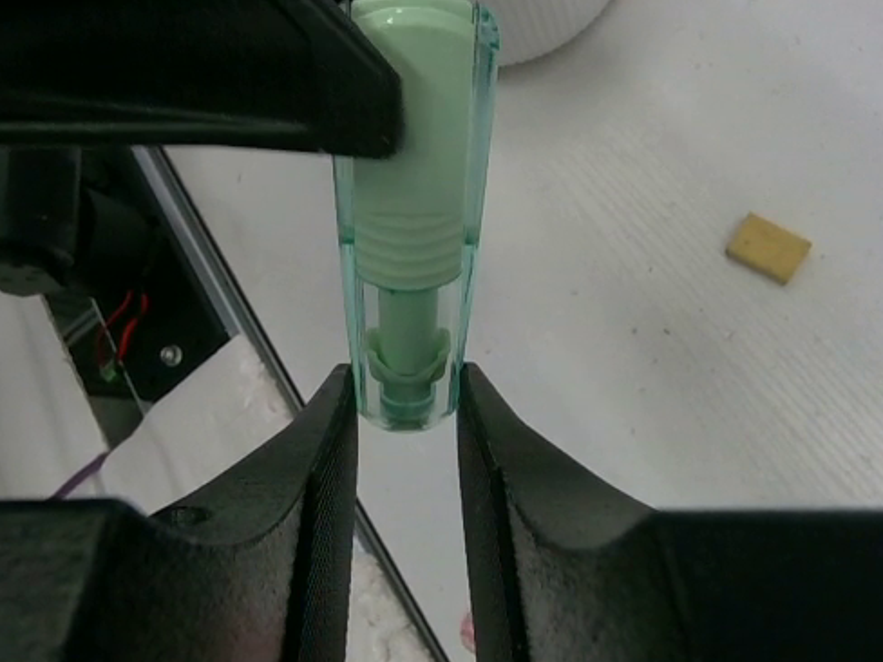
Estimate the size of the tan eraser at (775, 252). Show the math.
Real size: about 3.1 cm
Edge pixels: (737, 234), (799, 264)
Size in pixels = sqrt((799 - 737)^2 + (264 - 234)^2) = 69 px
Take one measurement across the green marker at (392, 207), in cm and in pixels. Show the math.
Real size: about 2.5 cm
Edge pixels: (336, 202), (481, 215)
Size in pixels = sqrt((481 - 336)^2 + (215 - 202)^2) = 146 px
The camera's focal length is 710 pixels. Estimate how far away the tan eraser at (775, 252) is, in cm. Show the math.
Distance from the camera = focal length * real size / size in pixels = 710 * 3.1 / 69 = 31.9 cm
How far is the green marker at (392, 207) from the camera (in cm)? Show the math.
Distance from the camera = focal length * real size / size in pixels = 710 * 2.5 / 146 = 12.2 cm
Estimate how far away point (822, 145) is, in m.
0.350
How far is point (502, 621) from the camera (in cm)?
7.7
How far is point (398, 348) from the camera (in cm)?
13.1
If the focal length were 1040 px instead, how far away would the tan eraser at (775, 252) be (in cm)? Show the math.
Distance from the camera = focal length * real size / size in pixels = 1040 * 3.1 / 69 = 46.7 cm
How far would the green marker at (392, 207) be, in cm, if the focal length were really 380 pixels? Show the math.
Distance from the camera = focal length * real size / size in pixels = 380 * 2.5 / 146 = 6.5 cm
